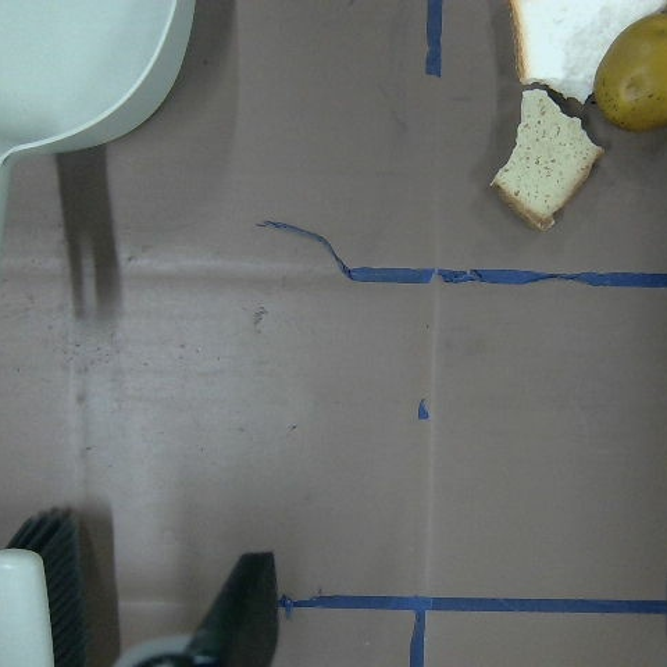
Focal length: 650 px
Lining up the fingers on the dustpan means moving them 247 millimeters left and 201 millimeters up.
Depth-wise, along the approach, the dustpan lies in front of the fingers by 294 millimeters.
